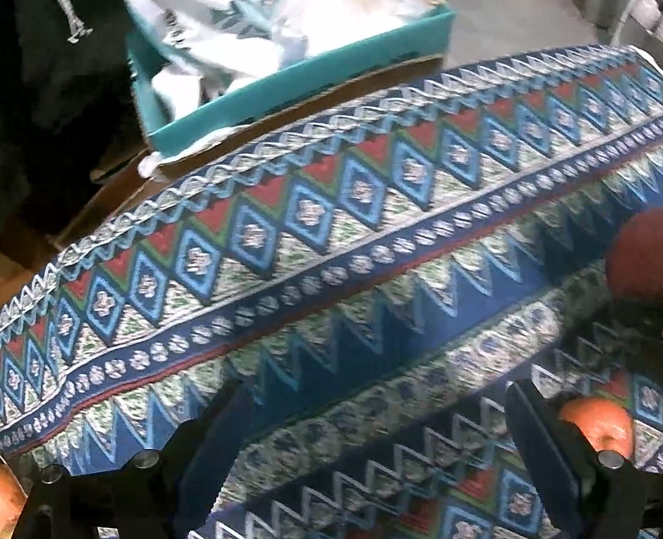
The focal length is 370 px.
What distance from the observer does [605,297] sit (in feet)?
0.630

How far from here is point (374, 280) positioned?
0.211 metres

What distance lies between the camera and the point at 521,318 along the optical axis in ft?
0.641

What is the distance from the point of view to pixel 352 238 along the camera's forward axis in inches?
8.63

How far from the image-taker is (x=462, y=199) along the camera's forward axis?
224 mm

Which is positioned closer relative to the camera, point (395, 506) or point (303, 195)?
point (395, 506)

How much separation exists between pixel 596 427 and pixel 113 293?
0.277 metres

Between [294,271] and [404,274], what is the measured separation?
0.063 metres

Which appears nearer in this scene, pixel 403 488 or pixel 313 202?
pixel 403 488

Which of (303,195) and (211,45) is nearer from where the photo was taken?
(303,195)

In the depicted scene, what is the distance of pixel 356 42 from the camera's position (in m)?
0.311

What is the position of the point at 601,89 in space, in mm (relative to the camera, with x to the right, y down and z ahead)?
(231, -164, 233)

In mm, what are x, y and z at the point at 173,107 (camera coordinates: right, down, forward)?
(-181, -179, 361)

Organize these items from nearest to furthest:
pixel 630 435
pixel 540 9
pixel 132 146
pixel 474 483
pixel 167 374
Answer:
pixel 630 435 < pixel 474 483 < pixel 167 374 < pixel 132 146 < pixel 540 9

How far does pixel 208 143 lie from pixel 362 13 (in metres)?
0.220

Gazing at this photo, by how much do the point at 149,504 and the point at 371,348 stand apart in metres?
0.151

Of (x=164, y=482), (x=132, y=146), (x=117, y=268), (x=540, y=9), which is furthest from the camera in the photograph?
(x=540, y=9)

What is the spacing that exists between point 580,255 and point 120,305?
29.6 cm

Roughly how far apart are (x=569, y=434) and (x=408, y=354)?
0.408 ft

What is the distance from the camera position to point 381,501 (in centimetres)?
16.3

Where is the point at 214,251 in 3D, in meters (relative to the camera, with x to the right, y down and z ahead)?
(-0.070, -0.011, 0.214)

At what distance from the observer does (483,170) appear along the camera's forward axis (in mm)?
229

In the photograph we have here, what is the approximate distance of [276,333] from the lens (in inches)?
7.96
